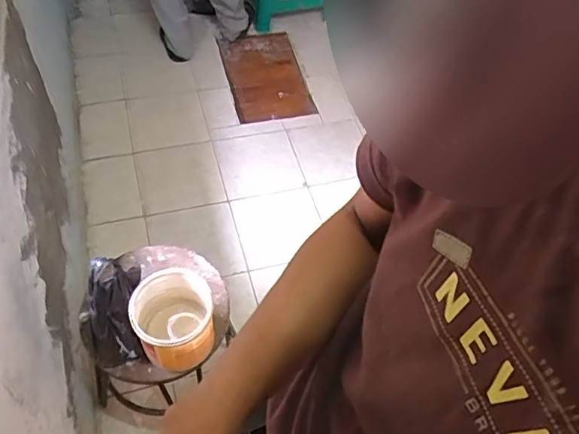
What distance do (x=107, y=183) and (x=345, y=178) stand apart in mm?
862

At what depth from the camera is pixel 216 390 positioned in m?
0.369

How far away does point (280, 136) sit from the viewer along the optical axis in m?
2.117

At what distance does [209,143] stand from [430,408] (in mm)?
1870

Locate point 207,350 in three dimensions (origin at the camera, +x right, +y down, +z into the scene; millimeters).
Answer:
(-169, 275, 1101)

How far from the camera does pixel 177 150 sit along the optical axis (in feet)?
6.732

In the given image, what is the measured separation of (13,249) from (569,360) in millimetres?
1118

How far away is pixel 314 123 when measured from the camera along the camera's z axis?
2134mm

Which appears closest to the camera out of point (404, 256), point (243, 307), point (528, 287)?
point (528, 287)

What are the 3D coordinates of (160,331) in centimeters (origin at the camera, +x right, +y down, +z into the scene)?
(-28.1, 24.9, 115.9)

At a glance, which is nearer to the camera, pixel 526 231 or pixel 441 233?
pixel 526 231

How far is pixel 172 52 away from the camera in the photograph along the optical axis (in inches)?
91.14

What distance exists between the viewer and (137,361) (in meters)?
1.111

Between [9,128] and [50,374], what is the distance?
1.793 ft

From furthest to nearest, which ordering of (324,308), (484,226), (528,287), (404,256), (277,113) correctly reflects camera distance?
(277,113), (324,308), (404,256), (484,226), (528,287)

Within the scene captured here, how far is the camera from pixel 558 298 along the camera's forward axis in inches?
8.28

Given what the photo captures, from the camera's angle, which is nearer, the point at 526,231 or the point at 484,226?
the point at 526,231

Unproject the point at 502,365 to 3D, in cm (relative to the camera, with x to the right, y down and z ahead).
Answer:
(9.6, 6.7, 24.2)

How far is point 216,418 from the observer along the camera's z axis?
0.352 meters

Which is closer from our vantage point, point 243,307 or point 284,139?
point 243,307

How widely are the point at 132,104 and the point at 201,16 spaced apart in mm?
707

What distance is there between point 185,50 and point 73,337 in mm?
1424

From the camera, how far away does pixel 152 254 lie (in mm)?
1243
